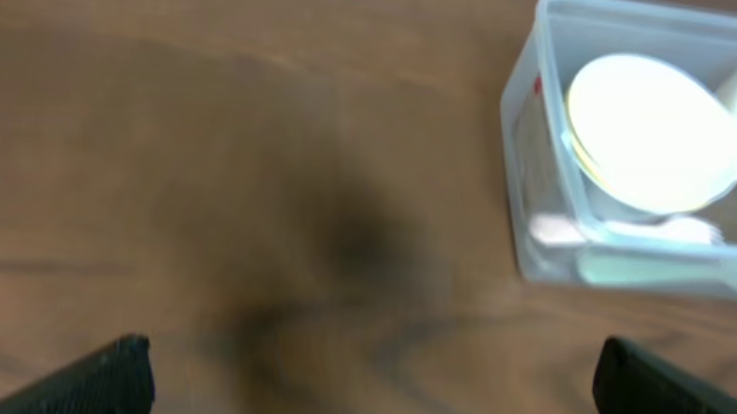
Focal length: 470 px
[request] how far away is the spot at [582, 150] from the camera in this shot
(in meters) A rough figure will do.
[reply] about 0.29 meters
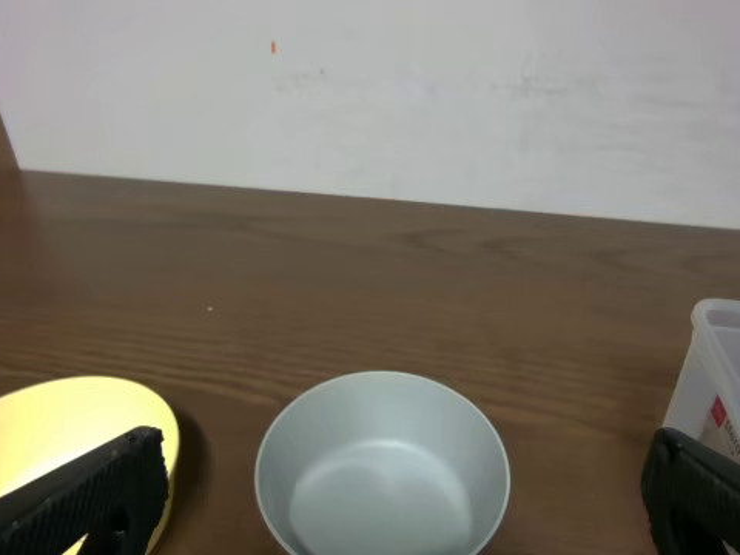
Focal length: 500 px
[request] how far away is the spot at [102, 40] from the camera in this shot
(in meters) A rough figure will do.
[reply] about 0.57 meters
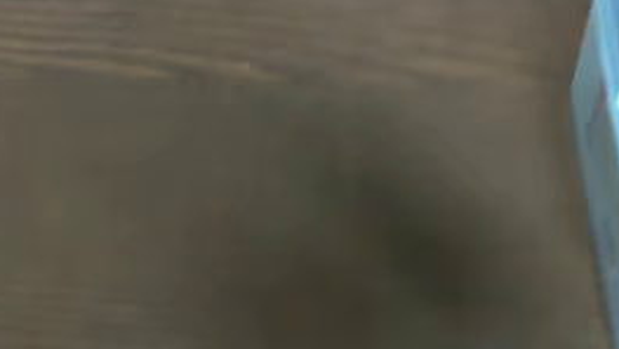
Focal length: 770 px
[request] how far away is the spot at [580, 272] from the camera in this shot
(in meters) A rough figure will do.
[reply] about 0.36 meters
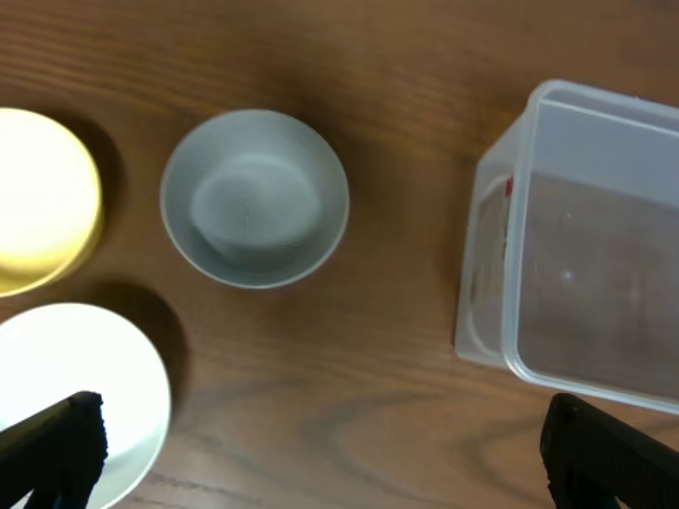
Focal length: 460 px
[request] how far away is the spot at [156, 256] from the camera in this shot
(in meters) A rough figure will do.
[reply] about 0.32 meters
